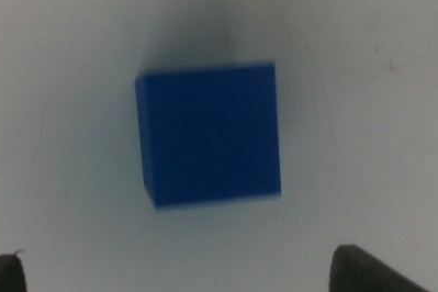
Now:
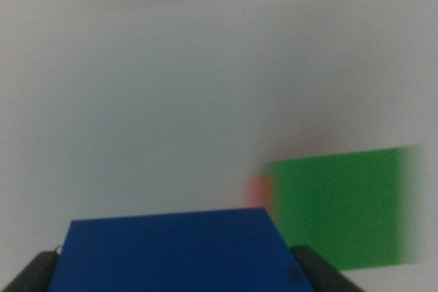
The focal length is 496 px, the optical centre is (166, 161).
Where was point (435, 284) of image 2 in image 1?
out of view
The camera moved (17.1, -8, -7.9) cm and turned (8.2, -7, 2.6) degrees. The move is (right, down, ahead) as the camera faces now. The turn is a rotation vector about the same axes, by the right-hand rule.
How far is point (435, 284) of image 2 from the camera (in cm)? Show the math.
In image 1: out of view, so can't triangulate
Estimated depth ≈ 31.0 cm
